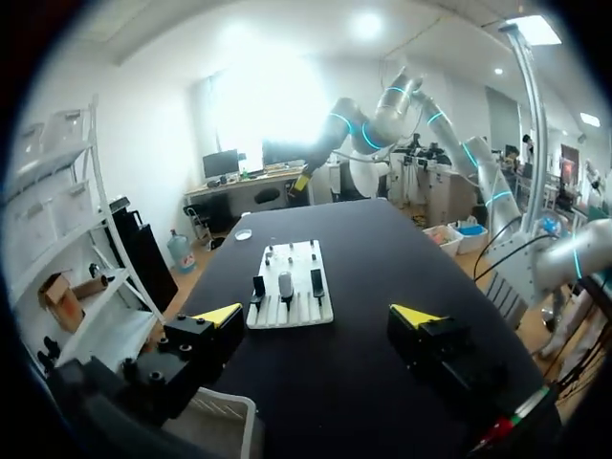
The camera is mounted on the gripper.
Operator: Estimate depth: the spot at column 352, row 277. Use metres.
Robot: Roughly 0.43 metres.
Operator: Work out how far the spot at column 270, row 283 is from the camera's viewpoint. Use metres.
Robot: Roughly 0.43 metres.
Operator: Along the viewing direction, how far away is the spot at column 282, row 162? Use metres.
Robot: Roughly 2.60 metres.
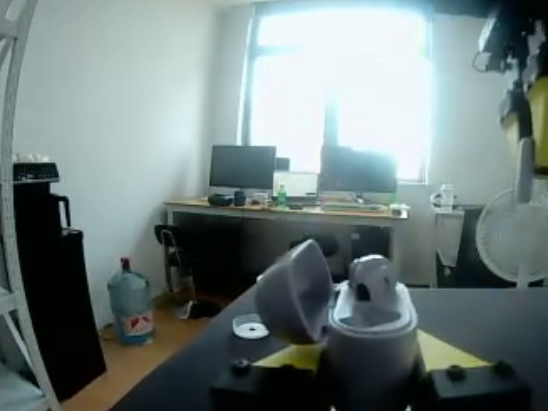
Operator: Estimate depth: the spot at column 330, row 175. Use metres.
Robot: Roughly 2.60 metres.
Operator: Work out how far the spot at column 501, row 171 is from the camera's viewpoint. Use metres.
Robot: Roughly 2.37 metres.
Operator: Along the viewing direction, how far away is the spot at column 143, row 334? Use metres.
Robot: Roughly 1.89 metres.
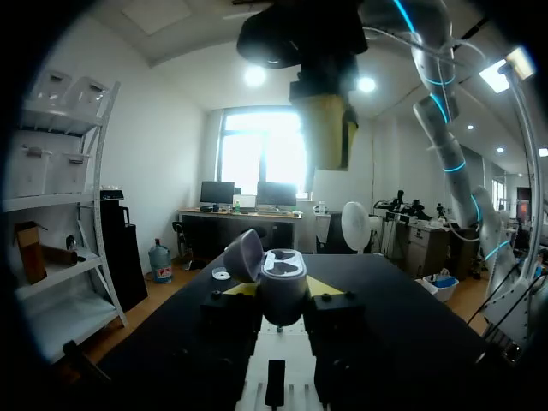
Operator: Estimate depth: the spot at column 391, row 123. Use metres.
Robot: Roughly 2.39 metres.
Operator: Work out how far the spot at column 318, row 139 is from the camera's viewpoint. Use metres.
Robot: Roughly 0.09 metres.
Operator: Along the viewing direction, how far away is the spot at column 428, row 200? Use metres.
Robot: Roughly 2.29 metres.
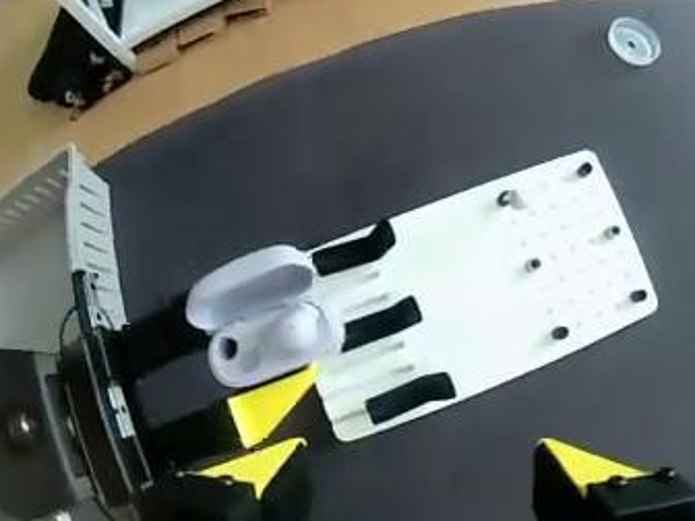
Operator: Estimate depth: the spot at column 646, row 358. Use metres.
Robot: Roughly 0.31 metres.
Operator: Work out how far the spot at column 375, row 27 is from the camera's viewpoint. Use metres.
Robot: Roughly 1.26 metres.
Operator: Along the viewing direction, how far away is the spot at column 346, row 116? Use metres.
Robot: Roughly 0.39 metres.
